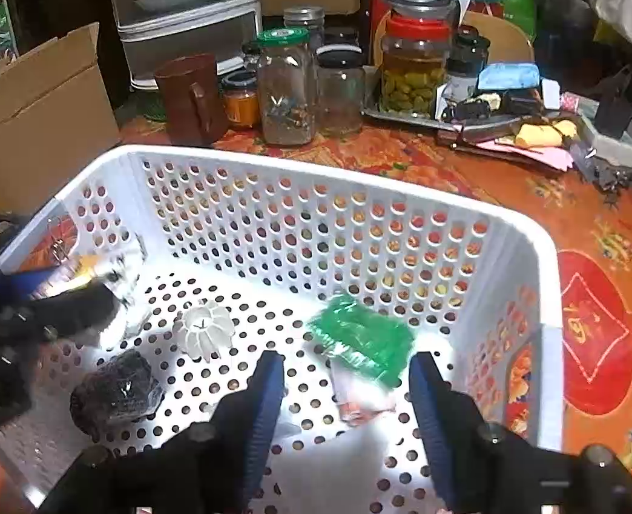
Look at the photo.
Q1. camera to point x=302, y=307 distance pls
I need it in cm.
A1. 28.0 centimeters.

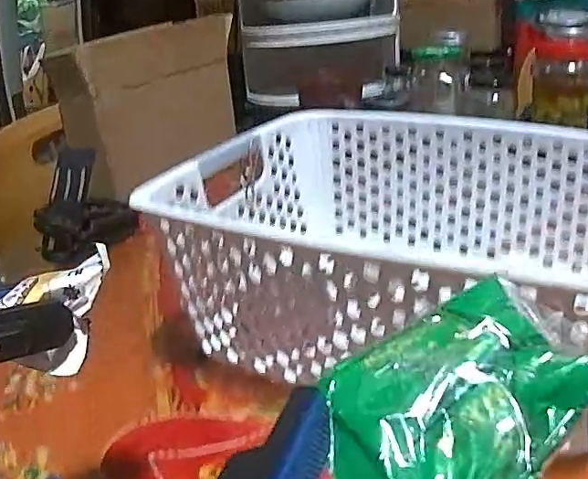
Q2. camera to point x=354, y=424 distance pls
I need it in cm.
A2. 11.6 centimeters.

